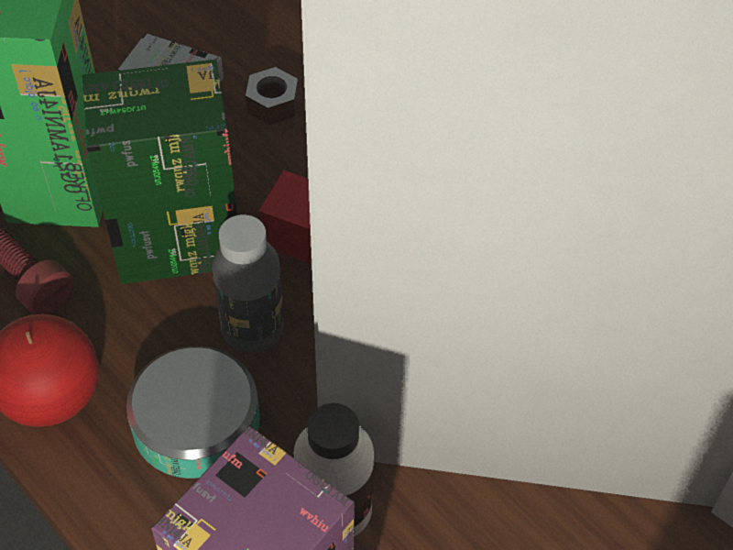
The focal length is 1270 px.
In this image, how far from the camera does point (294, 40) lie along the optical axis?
1.07 metres

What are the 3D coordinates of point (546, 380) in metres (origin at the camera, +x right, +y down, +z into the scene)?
(0.103, 0.061, 0.730)

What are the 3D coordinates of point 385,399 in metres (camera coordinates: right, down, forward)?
(0.011, 0.075, 0.773)

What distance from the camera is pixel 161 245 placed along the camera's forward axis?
0.89m

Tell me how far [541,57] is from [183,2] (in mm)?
629

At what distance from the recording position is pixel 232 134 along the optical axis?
100.8 centimetres

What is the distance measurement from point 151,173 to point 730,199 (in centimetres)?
39.6

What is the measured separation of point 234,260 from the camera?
2.674ft

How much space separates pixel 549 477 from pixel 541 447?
0.04m

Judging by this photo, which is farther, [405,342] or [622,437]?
[622,437]

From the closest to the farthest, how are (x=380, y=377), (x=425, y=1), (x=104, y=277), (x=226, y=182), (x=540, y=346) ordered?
(x=425, y=1), (x=540, y=346), (x=380, y=377), (x=226, y=182), (x=104, y=277)

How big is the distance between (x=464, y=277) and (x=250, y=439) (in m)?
0.14

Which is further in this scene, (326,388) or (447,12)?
(326,388)

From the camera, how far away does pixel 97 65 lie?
1050 millimetres

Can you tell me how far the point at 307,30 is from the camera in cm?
54.3

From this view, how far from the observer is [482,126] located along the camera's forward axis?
0.57 meters

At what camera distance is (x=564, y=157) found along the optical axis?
57.5 centimetres
